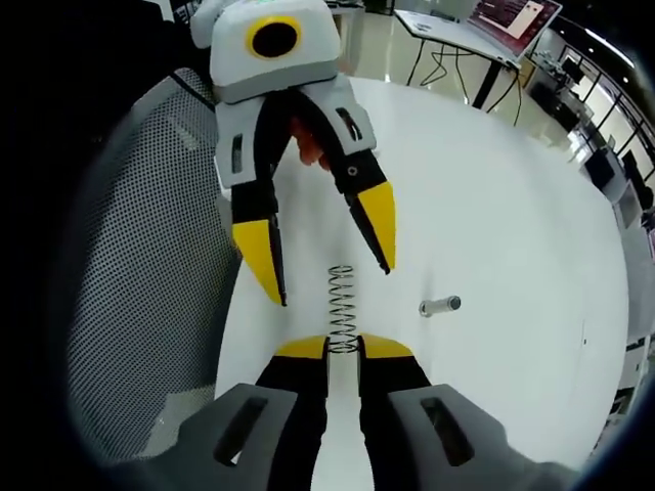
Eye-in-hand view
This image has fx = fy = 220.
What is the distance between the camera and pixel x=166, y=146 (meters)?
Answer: 0.135
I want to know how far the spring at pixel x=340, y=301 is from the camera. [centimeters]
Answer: 20.1
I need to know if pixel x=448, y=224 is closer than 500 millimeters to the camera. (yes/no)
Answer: Yes.
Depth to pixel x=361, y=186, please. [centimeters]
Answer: 11.5
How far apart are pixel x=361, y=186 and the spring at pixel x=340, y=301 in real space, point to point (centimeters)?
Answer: 12.2
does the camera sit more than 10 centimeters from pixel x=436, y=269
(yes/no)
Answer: Yes.
